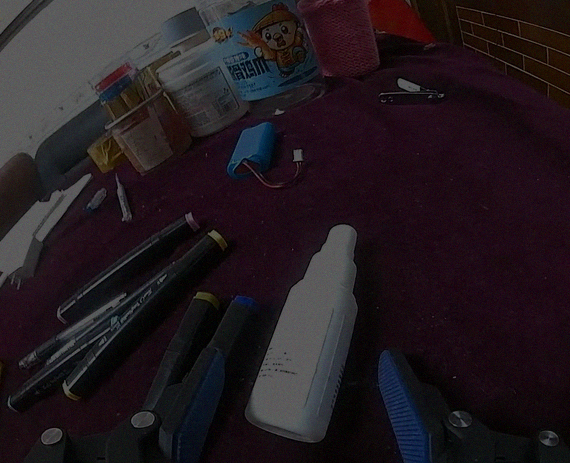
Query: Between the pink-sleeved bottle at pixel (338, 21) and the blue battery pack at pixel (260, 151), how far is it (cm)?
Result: Estimated: 19.2 centimeters.
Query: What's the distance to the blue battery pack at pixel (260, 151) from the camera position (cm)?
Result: 26.0 centimeters or so.
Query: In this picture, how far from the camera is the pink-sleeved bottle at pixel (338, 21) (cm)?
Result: Looks like 30.5 centimeters.
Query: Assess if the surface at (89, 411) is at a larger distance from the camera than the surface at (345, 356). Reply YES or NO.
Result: YES
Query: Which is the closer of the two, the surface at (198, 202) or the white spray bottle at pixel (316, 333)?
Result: That would be the white spray bottle at pixel (316, 333).
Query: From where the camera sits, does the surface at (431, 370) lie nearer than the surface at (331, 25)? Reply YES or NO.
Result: YES
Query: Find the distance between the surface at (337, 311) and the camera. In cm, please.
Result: 11.9 centimeters from the camera.
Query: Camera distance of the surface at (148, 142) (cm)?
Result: Approximately 35.1 centimeters.
